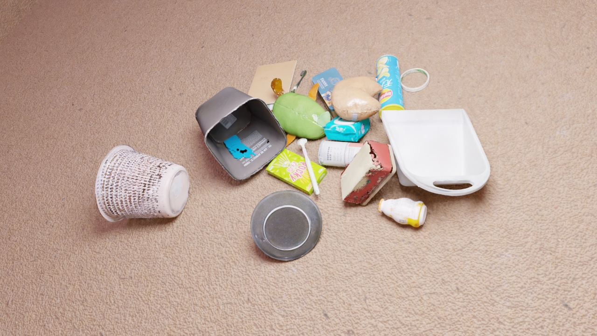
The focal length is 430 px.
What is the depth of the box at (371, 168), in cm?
104.1
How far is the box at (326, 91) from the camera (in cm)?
131.1
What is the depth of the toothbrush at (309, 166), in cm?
117.1
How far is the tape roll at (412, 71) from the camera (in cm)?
127.3
